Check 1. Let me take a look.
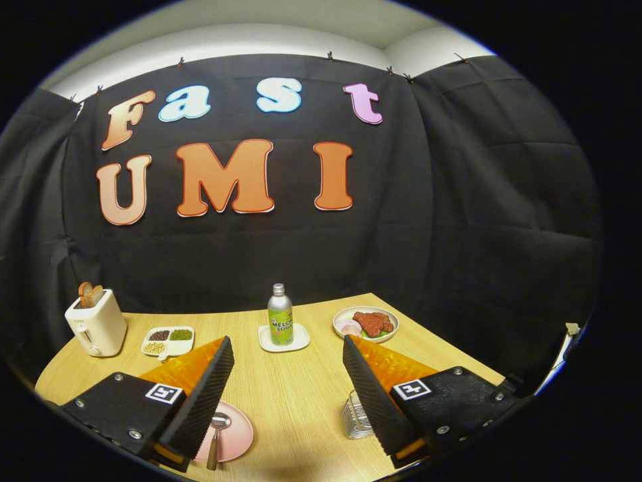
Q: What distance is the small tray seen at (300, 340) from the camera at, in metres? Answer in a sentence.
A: The small tray seen at (300, 340) is at a depth of 0.538m.
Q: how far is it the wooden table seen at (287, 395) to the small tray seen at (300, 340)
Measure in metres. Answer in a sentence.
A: distance from the wooden table seen at (287, 395) to the small tray seen at (300, 340) is roughly 0.210m
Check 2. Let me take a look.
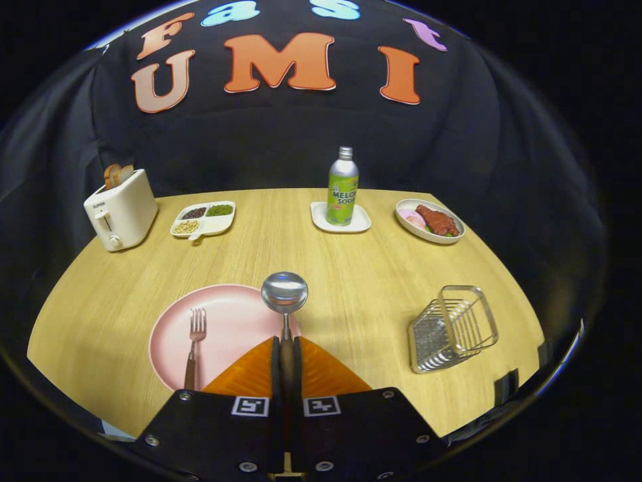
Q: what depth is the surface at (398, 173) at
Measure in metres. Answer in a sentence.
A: The surface at (398, 173) has a depth from the camera of 0.775m.
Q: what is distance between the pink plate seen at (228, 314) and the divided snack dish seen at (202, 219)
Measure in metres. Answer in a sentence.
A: Taking depth into account, the pink plate seen at (228, 314) and the divided snack dish seen at (202, 219) are 0.318m apart.
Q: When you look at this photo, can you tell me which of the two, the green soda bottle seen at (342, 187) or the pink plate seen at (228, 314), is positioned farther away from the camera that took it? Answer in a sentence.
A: Of the green soda bottle seen at (342, 187) and the pink plate seen at (228, 314), the one with the larger depth is the green soda bottle.
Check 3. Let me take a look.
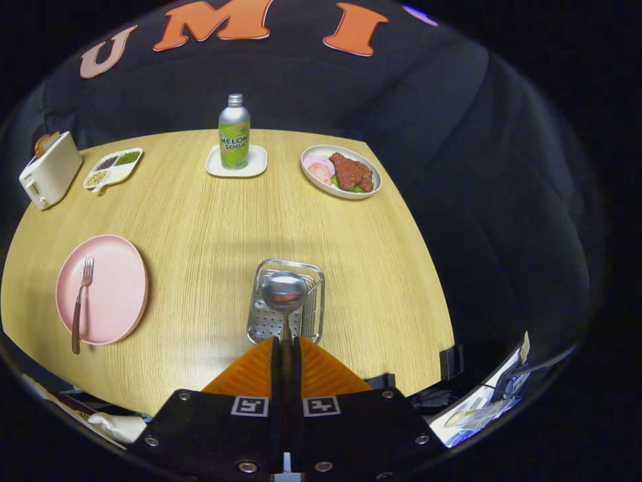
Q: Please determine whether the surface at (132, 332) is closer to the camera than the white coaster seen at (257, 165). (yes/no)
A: yes
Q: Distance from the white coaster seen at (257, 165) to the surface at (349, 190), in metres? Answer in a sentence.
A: The surface at (349, 190) and the white coaster seen at (257, 165) are 0.212m apart.
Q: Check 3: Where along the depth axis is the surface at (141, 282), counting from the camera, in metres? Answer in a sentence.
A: The z-distance from the camera to the surface at (141, 282) is 0.235m.
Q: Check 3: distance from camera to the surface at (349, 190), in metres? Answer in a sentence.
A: Looking through the camera, the surface at (349, 190) is about 0.461m away.
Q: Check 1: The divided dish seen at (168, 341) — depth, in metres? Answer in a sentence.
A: The divided dish seen at (168, 341) has a depth from the camera of 0.442m.
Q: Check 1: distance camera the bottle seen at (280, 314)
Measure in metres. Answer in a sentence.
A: The z-distance from the camera to the bottle seen at (280, 314) is 0.482m.
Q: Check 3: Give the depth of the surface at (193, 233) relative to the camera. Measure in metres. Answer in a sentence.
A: The estimated depth of the surface at (193, 233) from the camera is 0.318m.
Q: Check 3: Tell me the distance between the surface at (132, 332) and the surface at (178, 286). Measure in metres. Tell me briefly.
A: The surface at (132, 332) and the surface at (178, 286) are 0.114m apart.
